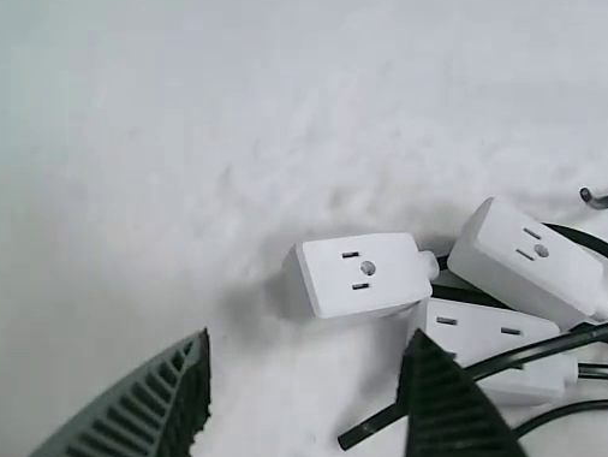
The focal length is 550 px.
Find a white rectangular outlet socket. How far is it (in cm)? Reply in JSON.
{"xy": [374, 274], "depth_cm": 17.0}
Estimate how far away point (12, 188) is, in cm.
21.3
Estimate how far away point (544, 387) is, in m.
0.16
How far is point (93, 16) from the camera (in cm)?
24.4
